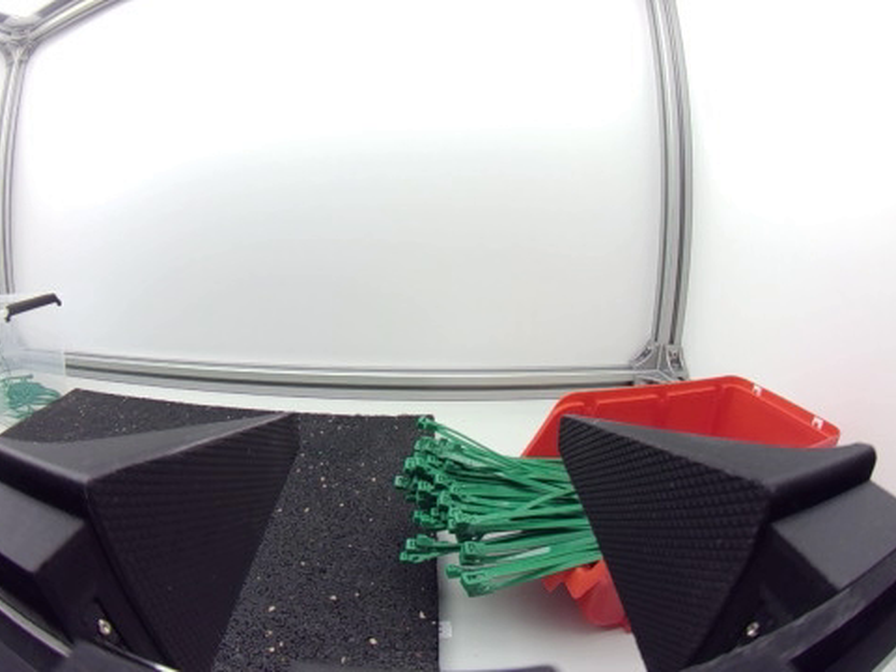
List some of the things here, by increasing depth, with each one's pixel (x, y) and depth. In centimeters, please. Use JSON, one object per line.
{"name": "green cable tie", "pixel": [476, 583], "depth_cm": 18.5}
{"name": "green cable tie", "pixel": [544, 562], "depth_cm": 19.7}
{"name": "green cable tie", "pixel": [519, 542], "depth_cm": 21.5}
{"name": "red plastic bin", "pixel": [728, 407], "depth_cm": 32.1}

